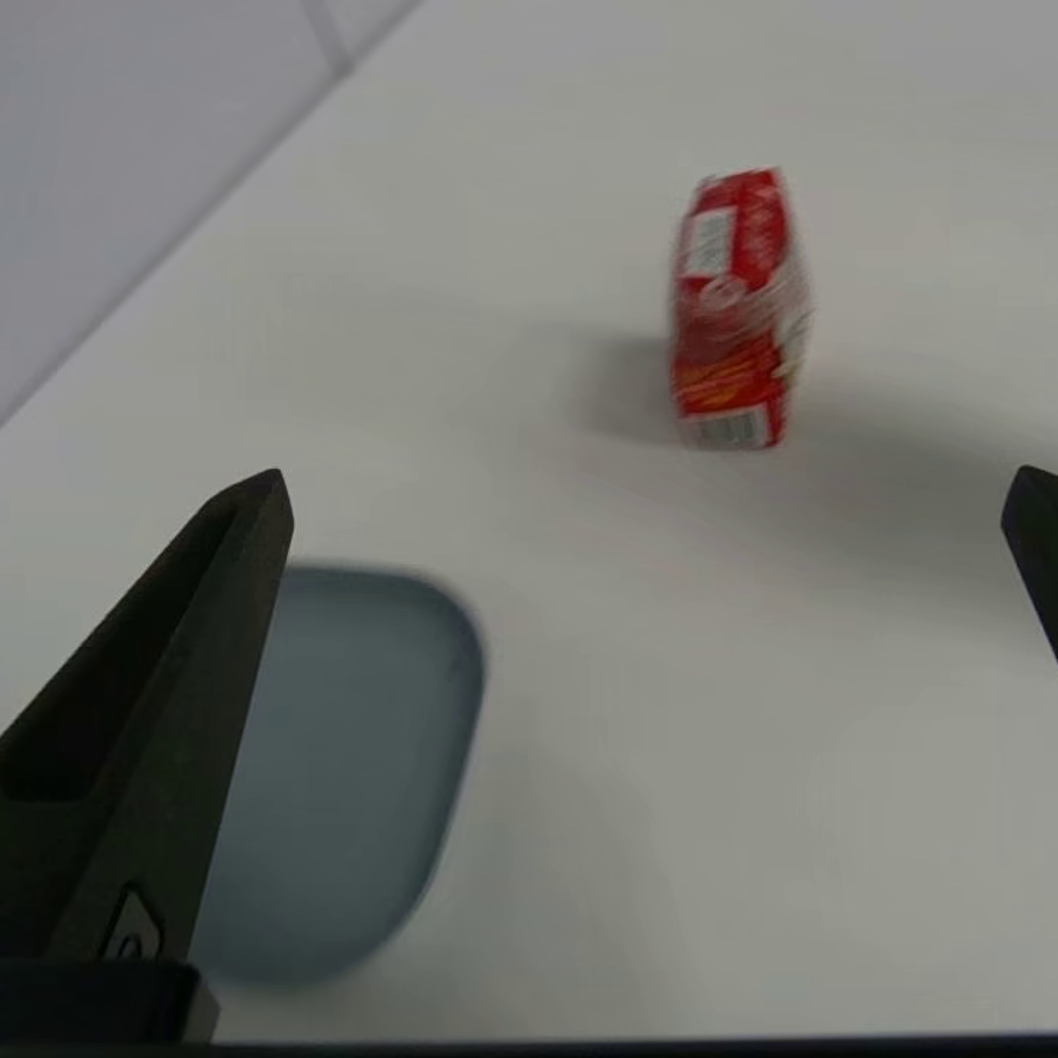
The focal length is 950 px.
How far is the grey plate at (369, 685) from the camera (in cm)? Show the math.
True size ~ 13.8 cm
Edges: (296, 983), (397, 575)
Size in pixels = sqrt((397 - 296)**2 + (983 - 575)**2) = 420 px
Distance = focal length * true size / size in pixels = 950 * 13.8 / 420 = 31.2 cm
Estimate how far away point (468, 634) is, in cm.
33.0
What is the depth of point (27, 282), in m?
0.451
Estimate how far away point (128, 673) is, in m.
0.088
